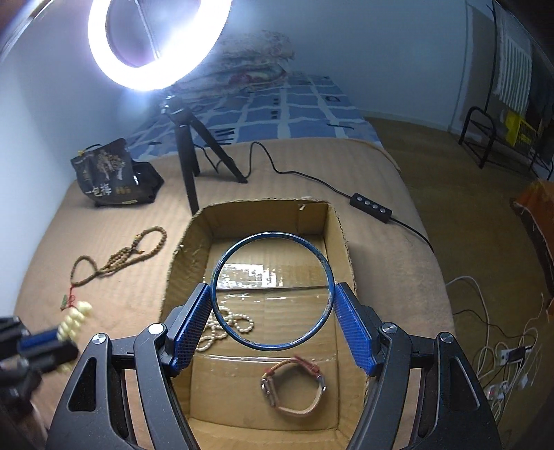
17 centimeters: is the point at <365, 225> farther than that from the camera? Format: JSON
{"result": true}

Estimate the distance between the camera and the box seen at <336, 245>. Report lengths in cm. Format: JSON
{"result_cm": 22.3}

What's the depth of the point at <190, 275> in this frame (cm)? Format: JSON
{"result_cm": 23.1}

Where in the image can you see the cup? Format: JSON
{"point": null}

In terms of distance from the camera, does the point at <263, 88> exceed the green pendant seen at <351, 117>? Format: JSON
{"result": null}

